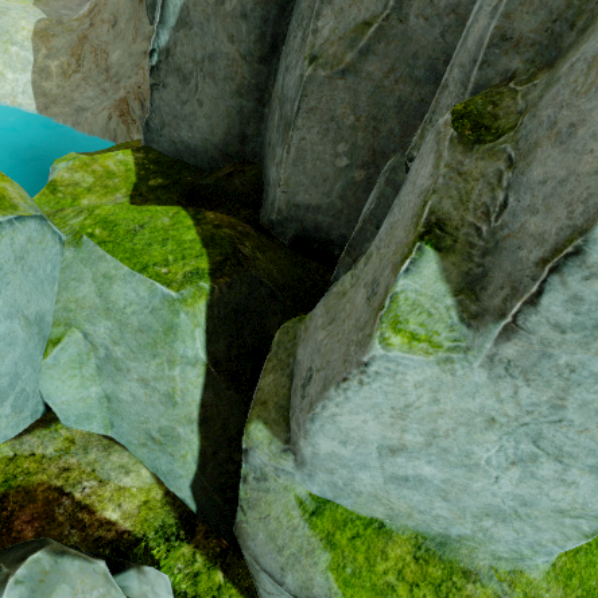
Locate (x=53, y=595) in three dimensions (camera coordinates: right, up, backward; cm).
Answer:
(-150, -181, -250)

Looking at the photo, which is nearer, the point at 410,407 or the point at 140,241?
the point at 410,407

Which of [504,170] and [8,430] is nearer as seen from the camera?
[504,170]

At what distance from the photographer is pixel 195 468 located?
445cm

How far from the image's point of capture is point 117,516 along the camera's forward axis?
402cm

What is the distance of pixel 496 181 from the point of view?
2342 millimetres

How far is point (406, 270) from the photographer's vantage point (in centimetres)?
248

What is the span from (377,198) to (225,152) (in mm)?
4252

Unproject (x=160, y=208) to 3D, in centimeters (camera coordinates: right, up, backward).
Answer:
(-162, 105, -508)

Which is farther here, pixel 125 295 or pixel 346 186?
pixel 346 186

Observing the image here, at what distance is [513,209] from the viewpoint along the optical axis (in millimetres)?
2235

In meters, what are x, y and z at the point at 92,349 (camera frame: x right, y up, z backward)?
(-2.22, -0.55, -4.56)

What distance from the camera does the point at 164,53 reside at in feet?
23.8

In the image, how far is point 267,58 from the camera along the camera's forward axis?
6672 millimetres

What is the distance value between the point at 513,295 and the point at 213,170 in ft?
22.7

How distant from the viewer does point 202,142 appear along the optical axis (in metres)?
7.96

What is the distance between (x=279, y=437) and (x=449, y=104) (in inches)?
108

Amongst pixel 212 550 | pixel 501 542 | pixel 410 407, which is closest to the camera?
pixel 410 407

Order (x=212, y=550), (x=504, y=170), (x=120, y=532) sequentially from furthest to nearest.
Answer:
(x=212, y=550) > (x=120, y=532) > (x=504, y=170)

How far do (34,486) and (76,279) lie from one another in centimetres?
202

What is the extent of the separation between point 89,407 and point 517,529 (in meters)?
4.22

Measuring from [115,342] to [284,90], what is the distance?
3967 millimetres

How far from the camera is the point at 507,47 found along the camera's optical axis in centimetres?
259
